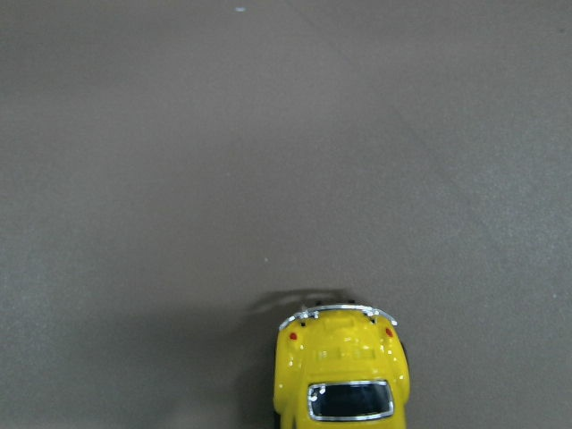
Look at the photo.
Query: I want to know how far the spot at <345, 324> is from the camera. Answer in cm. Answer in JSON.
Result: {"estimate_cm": 14.1}
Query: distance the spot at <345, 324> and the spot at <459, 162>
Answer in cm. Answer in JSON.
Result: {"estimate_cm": 7.3}
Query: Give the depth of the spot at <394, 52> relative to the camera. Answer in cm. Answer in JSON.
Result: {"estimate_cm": 14.7}
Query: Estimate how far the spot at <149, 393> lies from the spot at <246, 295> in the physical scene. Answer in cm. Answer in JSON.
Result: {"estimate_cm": 5.3}
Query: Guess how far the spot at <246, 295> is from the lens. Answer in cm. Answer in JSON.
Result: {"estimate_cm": 15.5}
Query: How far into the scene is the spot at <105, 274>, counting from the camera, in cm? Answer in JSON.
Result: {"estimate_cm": 15.1}
